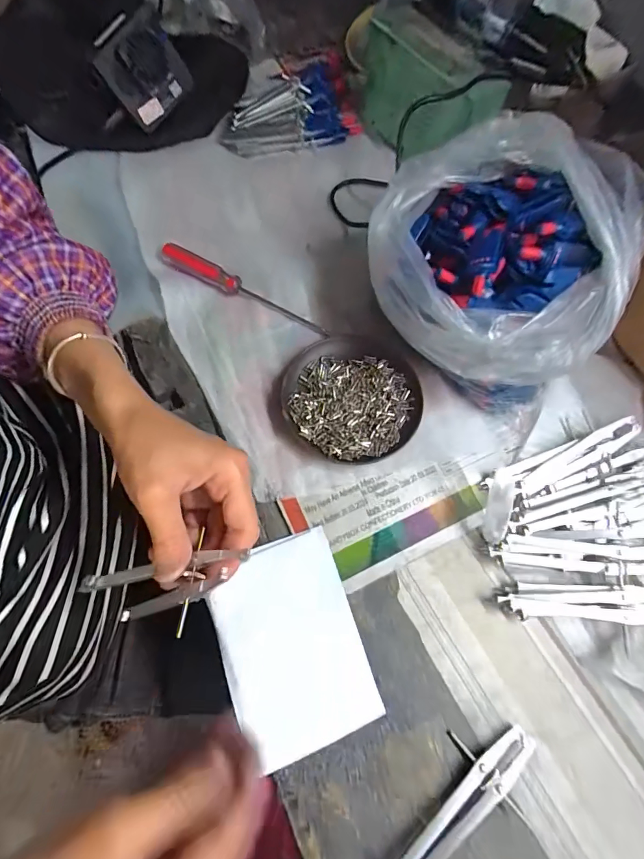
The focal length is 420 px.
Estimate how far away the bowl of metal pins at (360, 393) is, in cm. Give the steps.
Opposite edges: (279, 400), (423, 400)
True size across the view ~ 12.5 cm
Size in the image = 423 - 279 = 144 px
Depth = focal length * true size / size in the image = 420 * 12.5 / 144 = 36.5 cm
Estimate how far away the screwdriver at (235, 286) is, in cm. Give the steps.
Opposite edges: (161, 250), (328, 334)
True size across the view ~ 18.0 cm
Size in the image = sqrt((328 - 161)**2 + (334 - 250)**2) = 187 px
Depth = focal length * true size / size in the image = 420 * 18.0 / 187 = 40.4 cm
